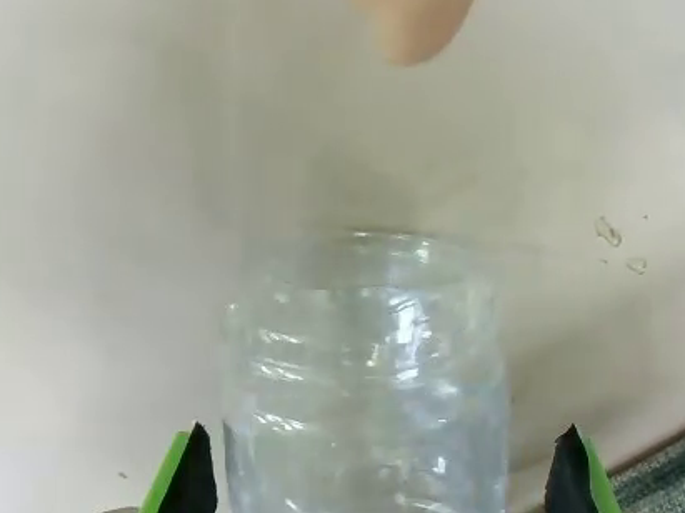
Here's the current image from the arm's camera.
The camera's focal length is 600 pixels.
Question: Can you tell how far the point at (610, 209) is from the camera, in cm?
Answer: Approx. 13.8 centimeters

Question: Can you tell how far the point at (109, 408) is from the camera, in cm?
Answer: Approx. 19.0 centimeters

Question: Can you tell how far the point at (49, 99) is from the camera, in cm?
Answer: Approx. 13.7 centimeters

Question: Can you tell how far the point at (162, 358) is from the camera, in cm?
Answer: Approx. 17.6 centimeters

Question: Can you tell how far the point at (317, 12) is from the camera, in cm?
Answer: Approx. 12.2 centimeters

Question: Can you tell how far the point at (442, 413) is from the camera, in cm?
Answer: Approx. 15.4 centimeters

